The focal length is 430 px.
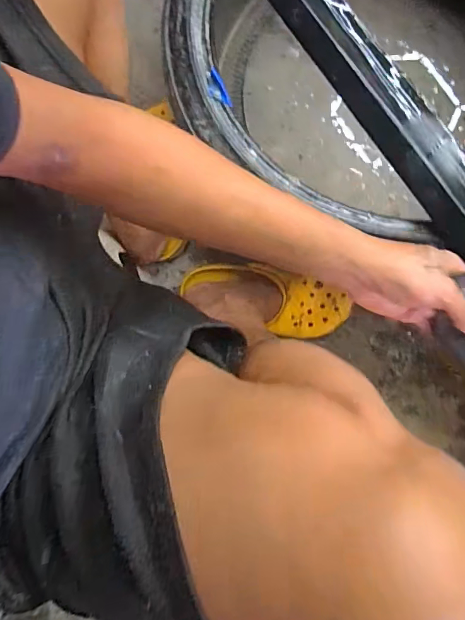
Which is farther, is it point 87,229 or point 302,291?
point 302,291

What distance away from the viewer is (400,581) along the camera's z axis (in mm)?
211

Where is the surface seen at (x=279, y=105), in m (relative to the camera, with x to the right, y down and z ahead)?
(0.080, -0.365, 0.702)

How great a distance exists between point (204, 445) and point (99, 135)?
0.210 m

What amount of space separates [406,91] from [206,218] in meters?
0.293

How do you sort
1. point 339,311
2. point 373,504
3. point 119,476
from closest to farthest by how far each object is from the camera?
point 373,504 < point 119,476 < point 339,311

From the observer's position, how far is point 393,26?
2.166 feet

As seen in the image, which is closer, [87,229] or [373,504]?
[373,504]

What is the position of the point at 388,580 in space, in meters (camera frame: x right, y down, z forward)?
(0.070, 0.109, 0.213)

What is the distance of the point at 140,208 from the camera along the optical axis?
32.9cm

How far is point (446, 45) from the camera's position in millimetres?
637

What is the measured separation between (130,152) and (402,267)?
0.221m

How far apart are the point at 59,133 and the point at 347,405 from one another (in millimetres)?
255

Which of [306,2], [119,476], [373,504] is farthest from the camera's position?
[306,2]

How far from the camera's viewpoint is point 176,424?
1.042 feet

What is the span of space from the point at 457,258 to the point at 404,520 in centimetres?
22.2

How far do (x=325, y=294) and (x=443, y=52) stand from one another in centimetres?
50.1

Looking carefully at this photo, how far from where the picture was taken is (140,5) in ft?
2.422

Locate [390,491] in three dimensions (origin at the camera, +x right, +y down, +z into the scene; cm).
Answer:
(7.9, 8.2, 22.8)

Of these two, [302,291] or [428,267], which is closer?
[428,267]

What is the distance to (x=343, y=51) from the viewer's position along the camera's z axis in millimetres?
407

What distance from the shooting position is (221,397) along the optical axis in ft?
1.046

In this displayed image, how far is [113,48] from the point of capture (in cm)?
45.4
